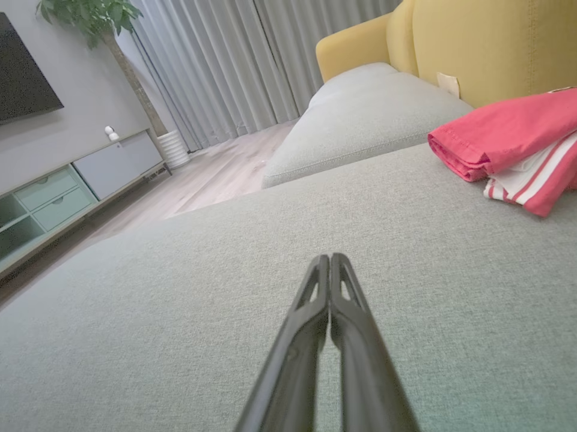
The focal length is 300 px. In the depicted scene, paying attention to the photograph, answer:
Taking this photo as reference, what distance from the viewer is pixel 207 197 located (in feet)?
6.82

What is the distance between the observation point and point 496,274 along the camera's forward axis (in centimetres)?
17.9

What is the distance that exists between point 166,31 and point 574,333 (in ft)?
14.65

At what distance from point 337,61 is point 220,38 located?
1.67 meters

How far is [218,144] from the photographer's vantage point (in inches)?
167.37

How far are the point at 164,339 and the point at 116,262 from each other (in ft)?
0.80

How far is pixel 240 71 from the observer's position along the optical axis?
3748 millimetres

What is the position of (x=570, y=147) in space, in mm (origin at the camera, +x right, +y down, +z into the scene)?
(209, -53, 194)

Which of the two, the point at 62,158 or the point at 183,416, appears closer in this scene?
the point at 183,416

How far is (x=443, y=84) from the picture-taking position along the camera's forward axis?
0.96 meters

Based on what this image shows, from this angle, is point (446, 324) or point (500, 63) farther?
point (500, 63)

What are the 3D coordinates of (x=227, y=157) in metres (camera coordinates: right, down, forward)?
(-0.593, -0.574, 3.077)

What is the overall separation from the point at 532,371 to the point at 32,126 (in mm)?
3192

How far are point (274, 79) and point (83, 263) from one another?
3.64 meters

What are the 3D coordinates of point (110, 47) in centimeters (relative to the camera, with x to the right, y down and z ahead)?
(-173.7, -165.6, 320.6)

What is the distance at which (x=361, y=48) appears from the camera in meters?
2.57

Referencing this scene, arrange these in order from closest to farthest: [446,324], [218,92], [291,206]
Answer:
[446,324] → [291,206] → [218,92]

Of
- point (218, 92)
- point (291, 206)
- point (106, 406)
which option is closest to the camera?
point (106, 406)

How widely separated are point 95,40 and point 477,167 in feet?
12.81

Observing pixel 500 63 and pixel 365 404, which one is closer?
pixel 365 404

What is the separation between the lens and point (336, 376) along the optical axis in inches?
6.66

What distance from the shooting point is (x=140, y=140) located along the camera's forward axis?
3.01 meters

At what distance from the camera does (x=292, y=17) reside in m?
3.39
